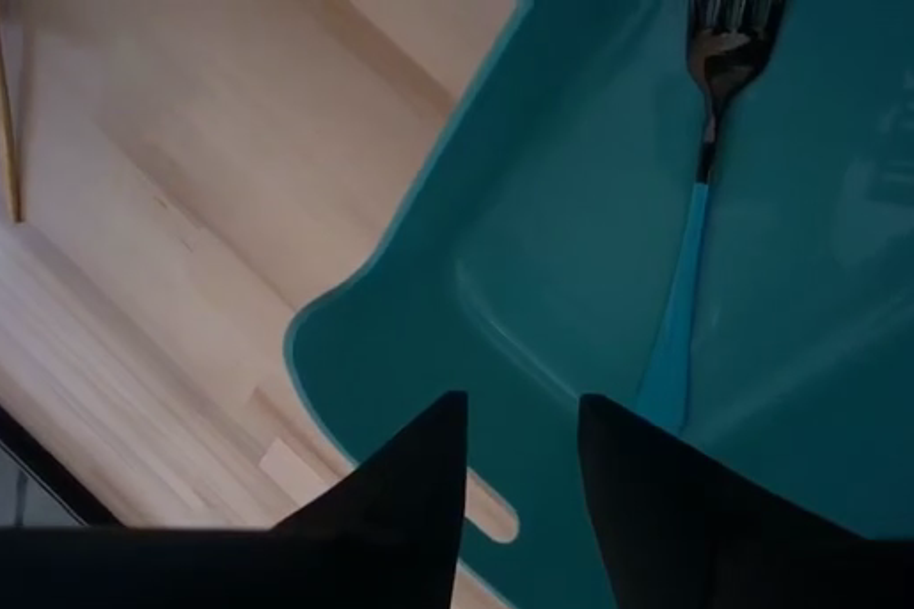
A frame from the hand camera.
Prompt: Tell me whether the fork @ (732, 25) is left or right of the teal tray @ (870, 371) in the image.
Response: Left.

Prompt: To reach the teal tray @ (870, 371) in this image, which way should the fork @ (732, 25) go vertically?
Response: Down.

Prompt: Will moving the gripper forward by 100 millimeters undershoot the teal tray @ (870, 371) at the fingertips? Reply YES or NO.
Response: NO.

